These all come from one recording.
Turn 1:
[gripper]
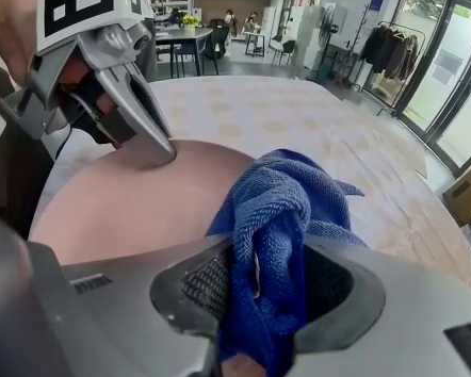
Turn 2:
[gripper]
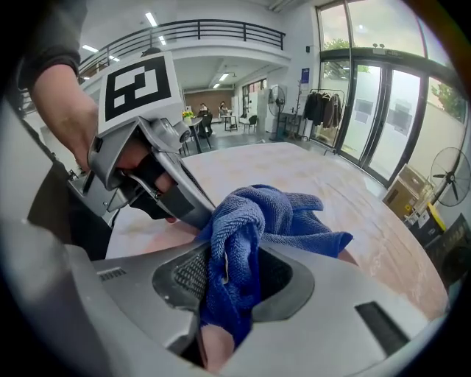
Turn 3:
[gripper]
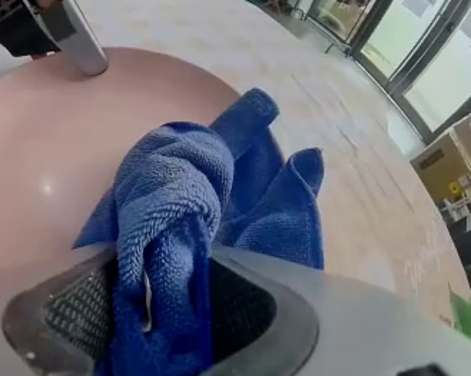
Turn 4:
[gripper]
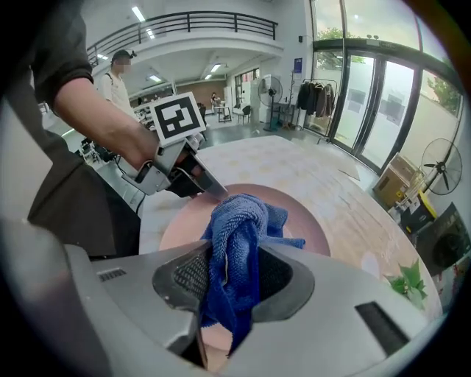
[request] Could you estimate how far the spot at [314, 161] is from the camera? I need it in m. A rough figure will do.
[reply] That's 0.4 m.
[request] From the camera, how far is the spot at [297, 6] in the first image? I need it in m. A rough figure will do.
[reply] The depth is 2.7 m.
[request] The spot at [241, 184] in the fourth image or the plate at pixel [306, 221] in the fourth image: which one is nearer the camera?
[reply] the plate at pixel [306, 221] in the fourth image
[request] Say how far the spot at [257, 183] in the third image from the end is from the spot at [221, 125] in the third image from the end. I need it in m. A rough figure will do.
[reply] Close to 5.7 m.
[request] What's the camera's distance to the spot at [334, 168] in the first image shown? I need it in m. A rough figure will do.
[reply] I'd say 0.2 m.
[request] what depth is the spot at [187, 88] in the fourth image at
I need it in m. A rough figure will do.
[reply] 3.9 m, roughly.
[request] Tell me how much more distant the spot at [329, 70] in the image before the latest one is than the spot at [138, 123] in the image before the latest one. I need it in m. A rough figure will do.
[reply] 2.0 m, approximately.
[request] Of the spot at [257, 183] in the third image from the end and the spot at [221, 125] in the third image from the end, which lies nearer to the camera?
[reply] Should be the spot at [257, 183] in the third image from the end.
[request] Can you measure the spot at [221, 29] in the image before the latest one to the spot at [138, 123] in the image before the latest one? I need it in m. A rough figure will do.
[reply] Roughly 0.3 m in a straight line.
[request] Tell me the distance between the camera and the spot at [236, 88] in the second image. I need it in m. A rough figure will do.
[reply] 4.4 m or so.
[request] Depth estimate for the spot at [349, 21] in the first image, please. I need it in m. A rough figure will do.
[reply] About 1.7 m.
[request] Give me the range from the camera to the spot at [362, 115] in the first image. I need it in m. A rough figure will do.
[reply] It's about 1.7 m away.
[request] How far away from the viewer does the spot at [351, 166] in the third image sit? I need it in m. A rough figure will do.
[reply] 0.3 m or so.
